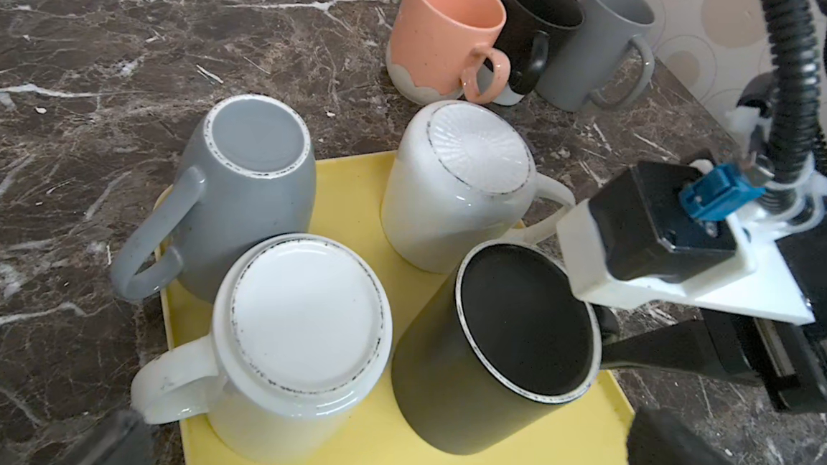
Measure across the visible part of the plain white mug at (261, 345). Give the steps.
Real size ≈ 7.2 cm
Endpoints: (213, 304), (345, 418)
Size in pixels = √((345 - 213)² + (418 - 304)²) = 174 px
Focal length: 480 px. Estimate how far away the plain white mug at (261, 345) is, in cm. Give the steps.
Depth = focal length · real size / size in pixels = 480 · 7.2 / 174 = 19.9 cm
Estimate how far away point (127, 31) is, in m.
0.398
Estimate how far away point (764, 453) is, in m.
0.353
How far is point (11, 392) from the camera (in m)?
0.233
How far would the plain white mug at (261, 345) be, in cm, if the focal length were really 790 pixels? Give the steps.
Depth = focal length · real size / size in pixels = 790 · 7.2 / 174 = 32.7 cm
